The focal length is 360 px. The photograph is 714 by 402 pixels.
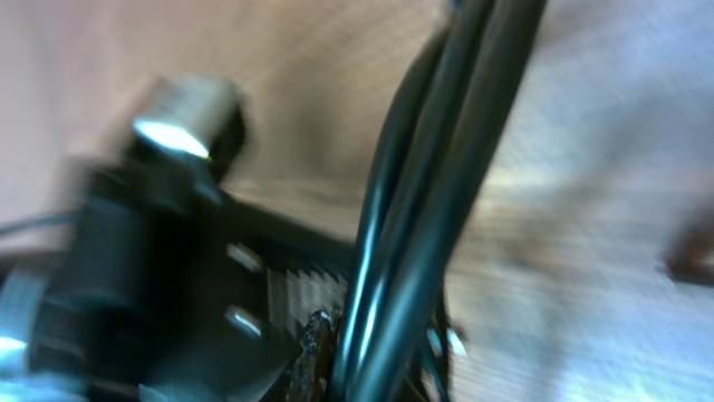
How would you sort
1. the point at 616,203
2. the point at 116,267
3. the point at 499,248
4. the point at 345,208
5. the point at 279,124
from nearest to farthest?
the point at 116,267 → the point at 616,203 → the point at 499,248 → the point at 345,208 → the point at 279,124

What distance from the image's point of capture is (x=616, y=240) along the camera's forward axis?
5.14 inches

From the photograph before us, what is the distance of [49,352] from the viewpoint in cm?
9.7

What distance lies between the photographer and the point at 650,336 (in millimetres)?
128

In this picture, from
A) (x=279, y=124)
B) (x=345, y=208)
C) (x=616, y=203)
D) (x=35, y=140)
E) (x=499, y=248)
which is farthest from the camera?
(x=35, y=140)

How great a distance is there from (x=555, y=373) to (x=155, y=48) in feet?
1.409

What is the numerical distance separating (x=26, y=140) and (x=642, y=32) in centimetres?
89.2

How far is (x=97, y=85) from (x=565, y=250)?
623 millimetres

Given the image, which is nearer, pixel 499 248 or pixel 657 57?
pixel 657 57

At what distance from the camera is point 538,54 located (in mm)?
138

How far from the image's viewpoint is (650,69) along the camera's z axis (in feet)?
0.386

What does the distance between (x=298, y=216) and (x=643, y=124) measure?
0.192 m

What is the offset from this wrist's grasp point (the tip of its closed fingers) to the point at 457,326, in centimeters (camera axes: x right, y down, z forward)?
(5.2, 2.9, 8.5)

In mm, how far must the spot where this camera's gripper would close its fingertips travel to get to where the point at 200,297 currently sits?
53

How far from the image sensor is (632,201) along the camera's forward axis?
12.6 centimetres

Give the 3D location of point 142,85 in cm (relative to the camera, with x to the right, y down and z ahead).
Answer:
(-24.1, -12.9, 40.9)

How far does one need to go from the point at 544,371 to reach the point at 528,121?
10.7 centimetres

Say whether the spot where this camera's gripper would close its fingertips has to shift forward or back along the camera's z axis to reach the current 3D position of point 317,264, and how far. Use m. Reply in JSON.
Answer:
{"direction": "forward", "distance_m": 0.037}

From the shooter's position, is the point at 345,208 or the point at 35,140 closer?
the point at 345,208

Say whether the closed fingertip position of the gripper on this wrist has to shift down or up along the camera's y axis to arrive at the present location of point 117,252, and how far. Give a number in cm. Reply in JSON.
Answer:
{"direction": "up", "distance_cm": 1.9}

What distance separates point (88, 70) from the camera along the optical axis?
54.3 centimetres

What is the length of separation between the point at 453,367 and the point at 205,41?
304mm

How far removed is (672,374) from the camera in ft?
0.412

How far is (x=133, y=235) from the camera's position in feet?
0.347

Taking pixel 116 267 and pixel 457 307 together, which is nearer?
pixel 116 267

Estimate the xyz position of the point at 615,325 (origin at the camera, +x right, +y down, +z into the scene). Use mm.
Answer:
(98, 47, 135)

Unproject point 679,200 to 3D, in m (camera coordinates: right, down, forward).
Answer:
(0.107, 0.000, 0.117)
